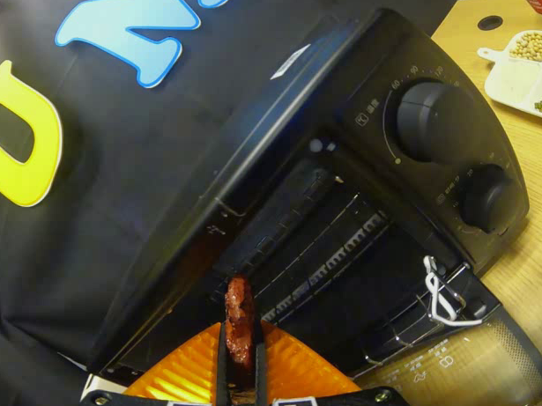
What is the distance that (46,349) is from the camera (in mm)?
512

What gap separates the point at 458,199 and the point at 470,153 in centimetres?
2.9

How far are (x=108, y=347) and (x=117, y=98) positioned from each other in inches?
17.94

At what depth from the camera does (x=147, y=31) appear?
1.230ft

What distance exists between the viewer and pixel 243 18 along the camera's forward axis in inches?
14.87

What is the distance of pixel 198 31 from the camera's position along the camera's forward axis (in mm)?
385

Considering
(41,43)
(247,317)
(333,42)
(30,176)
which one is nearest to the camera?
(333,42)

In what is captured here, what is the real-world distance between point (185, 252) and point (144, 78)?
1.449ft

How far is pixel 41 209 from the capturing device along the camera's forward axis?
0.485 m

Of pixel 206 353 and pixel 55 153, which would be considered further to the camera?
pixel 55 153

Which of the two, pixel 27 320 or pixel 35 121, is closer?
pixel 35 121

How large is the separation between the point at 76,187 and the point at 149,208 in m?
0.172

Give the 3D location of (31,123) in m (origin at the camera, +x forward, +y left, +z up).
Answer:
(0.397, 0.477, 0.189)

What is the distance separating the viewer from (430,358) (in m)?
0.131

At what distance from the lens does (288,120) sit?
9.2cm

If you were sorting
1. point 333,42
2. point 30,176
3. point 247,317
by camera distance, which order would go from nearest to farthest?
point 333,42, point 247,317, point 30,176

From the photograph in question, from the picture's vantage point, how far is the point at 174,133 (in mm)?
464

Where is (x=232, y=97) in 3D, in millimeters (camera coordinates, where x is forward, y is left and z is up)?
(441, 61, 201)

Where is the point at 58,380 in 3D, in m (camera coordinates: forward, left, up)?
(0.512, 0.630, -0.633)

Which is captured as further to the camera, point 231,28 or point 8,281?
point 8,281

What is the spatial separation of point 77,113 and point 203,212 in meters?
0.497

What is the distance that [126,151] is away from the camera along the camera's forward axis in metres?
0.468

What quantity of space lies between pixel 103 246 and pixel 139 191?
0.180 m
